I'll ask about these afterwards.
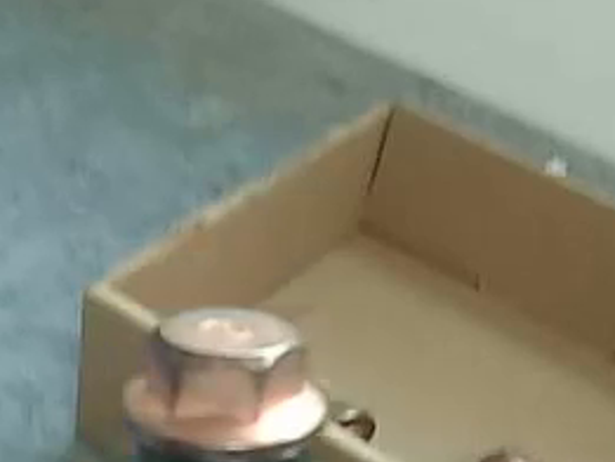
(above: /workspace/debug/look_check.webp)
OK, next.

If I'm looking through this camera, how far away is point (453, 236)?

36.2 cm

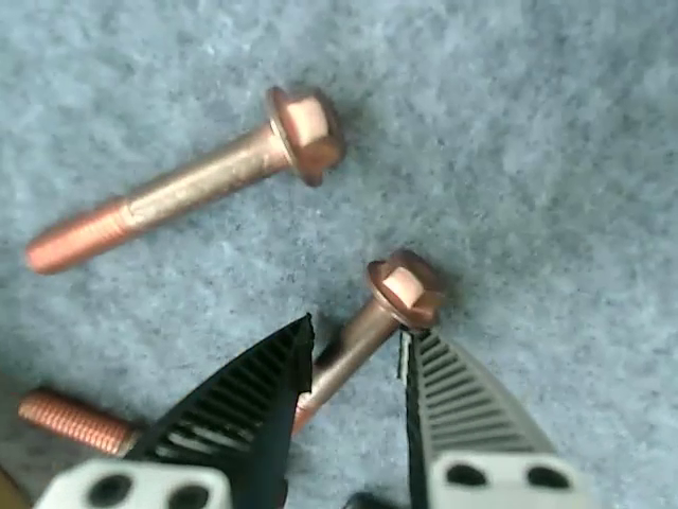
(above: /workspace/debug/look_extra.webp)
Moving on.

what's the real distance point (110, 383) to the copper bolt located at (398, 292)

8.3 cm

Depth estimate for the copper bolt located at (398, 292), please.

10.8 cm

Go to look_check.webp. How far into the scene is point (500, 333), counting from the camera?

34.8 cm

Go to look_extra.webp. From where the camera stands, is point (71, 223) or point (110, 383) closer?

Point (71, 223)

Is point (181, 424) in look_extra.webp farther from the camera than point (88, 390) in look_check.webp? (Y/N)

N

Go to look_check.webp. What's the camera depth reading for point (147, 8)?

51.4 cm

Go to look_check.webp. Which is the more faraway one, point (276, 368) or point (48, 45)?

Point (48, 45)

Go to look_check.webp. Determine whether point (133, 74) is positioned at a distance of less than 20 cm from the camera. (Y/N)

N

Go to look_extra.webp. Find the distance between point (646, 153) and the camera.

10.5 cm

